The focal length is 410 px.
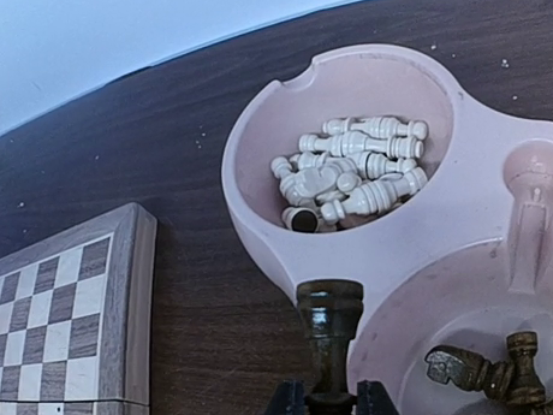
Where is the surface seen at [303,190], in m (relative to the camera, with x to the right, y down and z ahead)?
(0.015, -0.009, 0.224)

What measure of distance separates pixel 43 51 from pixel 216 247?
1.472 ft

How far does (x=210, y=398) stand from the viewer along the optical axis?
0.214 meters

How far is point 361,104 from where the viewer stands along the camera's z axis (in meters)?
0.252

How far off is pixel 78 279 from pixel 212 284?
0.109m

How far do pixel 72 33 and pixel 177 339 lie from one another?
436mm

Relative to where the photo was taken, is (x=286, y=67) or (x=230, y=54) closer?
(x=286, y=67)

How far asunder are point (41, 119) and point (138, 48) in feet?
0.724

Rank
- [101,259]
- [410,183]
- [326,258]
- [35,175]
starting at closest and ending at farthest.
1. [326,258]
2. [410,183]
3. [101,259]
4. [35,175]

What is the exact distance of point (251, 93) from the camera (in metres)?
0.343

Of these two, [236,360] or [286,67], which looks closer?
[236,360]

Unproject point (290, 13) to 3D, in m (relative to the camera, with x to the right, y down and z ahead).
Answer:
(0.011, -0.208, 0.405)

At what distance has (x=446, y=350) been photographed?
0.505 ft

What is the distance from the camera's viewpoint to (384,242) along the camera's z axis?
0.534 ft

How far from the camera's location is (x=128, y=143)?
389mm

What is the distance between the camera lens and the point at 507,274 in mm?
152

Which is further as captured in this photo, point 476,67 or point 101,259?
point 101,259

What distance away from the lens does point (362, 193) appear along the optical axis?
8.12 inches

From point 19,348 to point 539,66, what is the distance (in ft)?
1.447

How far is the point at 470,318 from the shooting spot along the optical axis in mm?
167

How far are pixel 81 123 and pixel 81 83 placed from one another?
0.111m

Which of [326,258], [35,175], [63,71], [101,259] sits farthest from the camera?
[63,71]

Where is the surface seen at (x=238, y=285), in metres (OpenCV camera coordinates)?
(-0.023, 0.047, 0.246)
